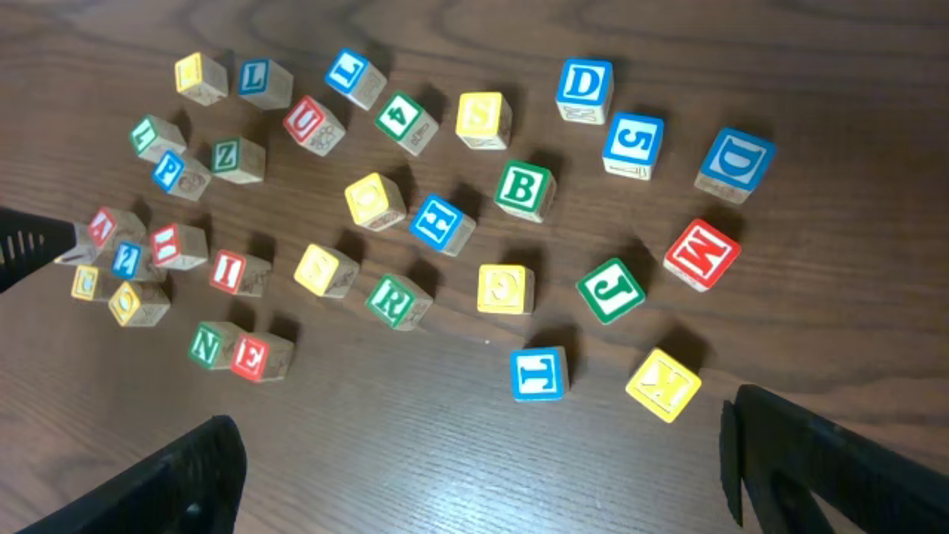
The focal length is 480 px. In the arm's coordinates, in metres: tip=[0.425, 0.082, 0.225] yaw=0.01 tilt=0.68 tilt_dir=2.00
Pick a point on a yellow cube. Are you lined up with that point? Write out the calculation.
Yellow cube: pixel (663, 384)
Where the gripper would land if it went straight down: (583, 382)
Offset right in the image ≈ 0.047 m
Offset up in the image ≈ 0.001 m
Image right, in the arm's axes = (cos(yaw), sin(yaw)) = (cos(0.01), sin(0.01)) = (1.000, 0.010)
Image up, in the arm's axes = (-sin(yaw), cos(yaw)) = (-0.010, 1.000)
Move = offset right × image right + offset up × image up = 0.047 × (1.000, 0.010) + 0.001 × (-0.010, 1.000) = (0.047, 0.001) m
New position = tip + move = (0.425, 0.082) + (0.047, 0.001) = (0.472, 0.083) m
Length of the move = √(0.047² + 0.001²) = 0.047 m
Lined up (within 0.02 m)? 0.047 ≥ 0.02, so no
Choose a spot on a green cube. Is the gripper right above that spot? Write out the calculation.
Green cube: pixel (528, 184)
Where the gripper would land if it went straight down: (583, 382)
Offset right in the image ≈ -0.027 m
Offset up in the image ≈ 0.123 m
Image right, in the arm's axes = (cos(yaw), sin(yaw)) = (cos(0.01), sin(0.01)) = (1.000, 0.010)
Image up, in the arm's axes = (-sin(yaw), cos(yaw)) = (-0.010, 1.000)
Move = offset right × image right + offset up × image up = -0.027 × (1.000, 0.010) + 0.123 × (-0.010, 1.000) = (-0.028, 0.123) m
New position = tip + move = (0.425, 0.082) + (-0.028, 0.123) = (0.397, 0.205) m
Length of the move = √((-0.028)² + 0.123²) = 0.126 m
Lined up (within 0.02 m)? 0.126 ≥ 0.02, so no
